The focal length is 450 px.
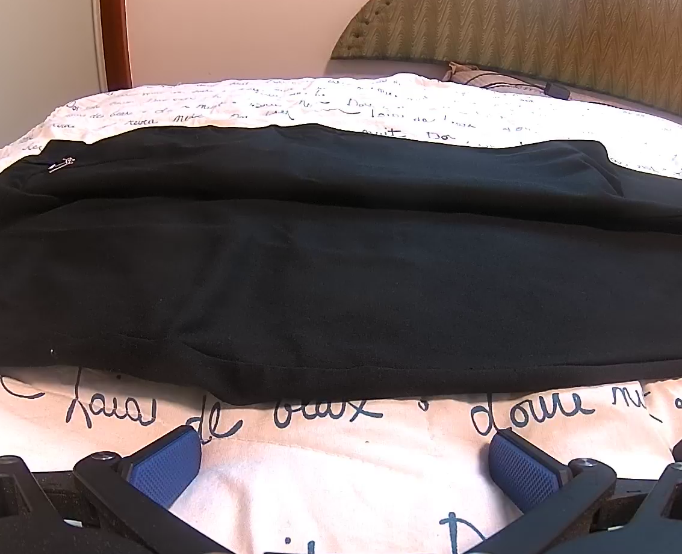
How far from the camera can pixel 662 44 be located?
1.23 m

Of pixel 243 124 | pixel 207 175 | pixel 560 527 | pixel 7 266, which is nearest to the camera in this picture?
pixel 560 527

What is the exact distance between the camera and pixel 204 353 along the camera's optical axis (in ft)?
0.53

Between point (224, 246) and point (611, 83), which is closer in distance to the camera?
point (224, 246)

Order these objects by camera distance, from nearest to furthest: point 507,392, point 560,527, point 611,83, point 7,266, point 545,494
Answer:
point 560,527 → point 545,494 → point 507,392 → point 7,266 → point 611,83

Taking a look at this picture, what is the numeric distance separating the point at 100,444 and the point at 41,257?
13.6 centimetres

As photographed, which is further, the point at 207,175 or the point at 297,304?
the point at 207,175

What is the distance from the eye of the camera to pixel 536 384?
0.16 m

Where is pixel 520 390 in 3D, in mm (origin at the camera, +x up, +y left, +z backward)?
(-42, -69, -159)

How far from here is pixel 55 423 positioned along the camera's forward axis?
0.481 feet

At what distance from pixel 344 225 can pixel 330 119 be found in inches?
11.60

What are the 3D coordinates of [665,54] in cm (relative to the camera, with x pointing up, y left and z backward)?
(91.5, -123.1, -125.0)

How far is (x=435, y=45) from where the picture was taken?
1.33 meters

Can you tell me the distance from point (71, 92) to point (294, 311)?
4.571 feet

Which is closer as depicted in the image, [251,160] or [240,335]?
[240,335]

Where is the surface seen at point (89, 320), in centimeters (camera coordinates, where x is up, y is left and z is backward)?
(-1.6, 11.0, -17.6)

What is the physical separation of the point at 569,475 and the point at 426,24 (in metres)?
1.51

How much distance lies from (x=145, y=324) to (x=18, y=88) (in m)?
1.14

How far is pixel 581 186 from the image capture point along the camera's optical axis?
11.90 inches

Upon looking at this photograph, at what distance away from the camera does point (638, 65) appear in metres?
1.30

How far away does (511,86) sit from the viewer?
112.0 centimetres

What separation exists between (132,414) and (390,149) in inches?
11.13

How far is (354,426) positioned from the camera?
5.85 inches
